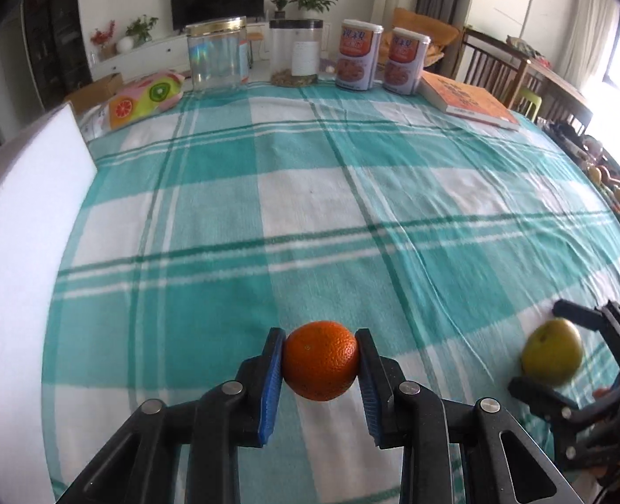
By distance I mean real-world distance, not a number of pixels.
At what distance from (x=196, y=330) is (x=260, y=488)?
99 mm

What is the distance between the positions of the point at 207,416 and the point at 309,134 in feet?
0.923

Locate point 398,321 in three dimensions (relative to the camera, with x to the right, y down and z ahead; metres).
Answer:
(0.055, 0.043, 0.160)

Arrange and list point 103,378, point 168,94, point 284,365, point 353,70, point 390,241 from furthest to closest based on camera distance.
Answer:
point 353,70 → point 168,94 → point 390,241 → point 103,378 → point 284,365

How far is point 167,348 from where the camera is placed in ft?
0.461

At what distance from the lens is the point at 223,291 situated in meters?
0.166

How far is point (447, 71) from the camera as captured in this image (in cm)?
177.1

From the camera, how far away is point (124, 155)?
25.9 cm

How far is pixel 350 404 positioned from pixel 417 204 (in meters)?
0.173

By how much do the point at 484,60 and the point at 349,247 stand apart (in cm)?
227.3

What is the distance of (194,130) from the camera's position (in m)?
0.286

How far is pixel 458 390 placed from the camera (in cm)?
13.2

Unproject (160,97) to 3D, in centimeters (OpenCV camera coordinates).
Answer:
(-21.5, -22.5, 30.3)

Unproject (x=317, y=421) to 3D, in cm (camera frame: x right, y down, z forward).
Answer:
(0.3, 8.9, 12.3)

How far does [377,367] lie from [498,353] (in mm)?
128

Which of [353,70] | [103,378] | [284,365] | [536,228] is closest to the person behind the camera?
[284,365]

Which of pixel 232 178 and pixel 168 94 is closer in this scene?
pixel 232 178

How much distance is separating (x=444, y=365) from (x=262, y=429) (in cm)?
12.8

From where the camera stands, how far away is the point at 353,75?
358mm

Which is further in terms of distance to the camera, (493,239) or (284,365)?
(493,239)

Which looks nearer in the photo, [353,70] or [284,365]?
[284,365]

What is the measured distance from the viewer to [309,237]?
195 mm

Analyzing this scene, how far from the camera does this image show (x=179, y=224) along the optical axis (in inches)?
7.75
